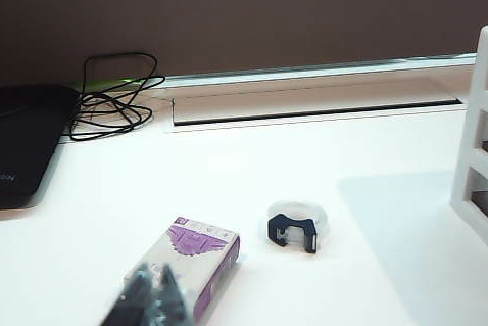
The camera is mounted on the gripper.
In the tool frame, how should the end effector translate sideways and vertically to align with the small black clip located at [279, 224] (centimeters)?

Shift 7.0 centimeters to the right and 18.9 centimeters down.

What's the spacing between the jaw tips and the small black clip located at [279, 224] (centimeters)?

That's about 29.2 centimeters.

